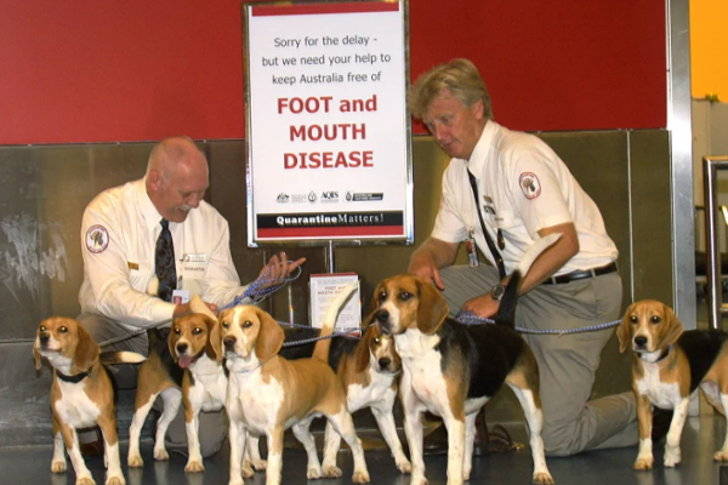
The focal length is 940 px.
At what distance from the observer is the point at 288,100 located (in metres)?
5.54

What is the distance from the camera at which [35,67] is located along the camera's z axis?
5.63m

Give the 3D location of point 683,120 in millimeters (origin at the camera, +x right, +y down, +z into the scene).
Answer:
(1962, -748, 5754)

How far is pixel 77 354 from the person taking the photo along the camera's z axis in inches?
164

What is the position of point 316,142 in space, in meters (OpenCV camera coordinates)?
(-0.28, -0.59, 5.55)

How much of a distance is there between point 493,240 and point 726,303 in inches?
77.2

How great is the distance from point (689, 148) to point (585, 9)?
1072 mm

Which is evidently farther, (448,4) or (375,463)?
(448,4)

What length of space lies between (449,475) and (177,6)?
11.1 feet

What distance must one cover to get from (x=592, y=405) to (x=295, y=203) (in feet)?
6.78

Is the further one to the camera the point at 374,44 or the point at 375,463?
the point at 374,44

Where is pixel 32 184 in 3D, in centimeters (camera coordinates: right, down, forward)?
(-199, -35, 564)

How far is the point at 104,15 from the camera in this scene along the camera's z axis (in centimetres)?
564

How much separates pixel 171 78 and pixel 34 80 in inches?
32.2

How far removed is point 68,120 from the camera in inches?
223

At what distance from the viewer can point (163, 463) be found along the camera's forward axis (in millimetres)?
4766

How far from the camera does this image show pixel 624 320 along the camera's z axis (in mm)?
4348

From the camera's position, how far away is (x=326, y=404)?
407 centimetres

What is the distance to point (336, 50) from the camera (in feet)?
18.1

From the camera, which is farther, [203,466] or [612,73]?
[612,73]

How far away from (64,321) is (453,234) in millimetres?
2068
